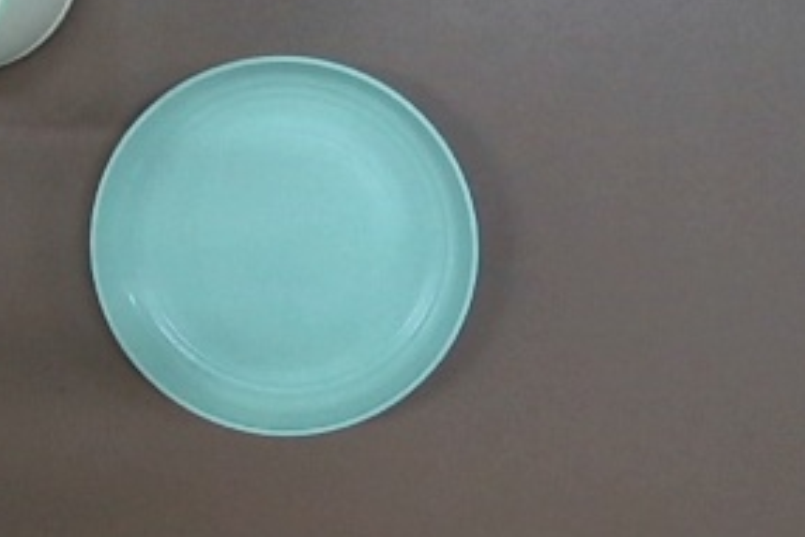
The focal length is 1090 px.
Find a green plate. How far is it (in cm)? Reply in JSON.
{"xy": [288, 246], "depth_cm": 56.7}
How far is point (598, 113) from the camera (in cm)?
55.5
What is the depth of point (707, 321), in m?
0.583
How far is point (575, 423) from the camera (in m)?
0.599
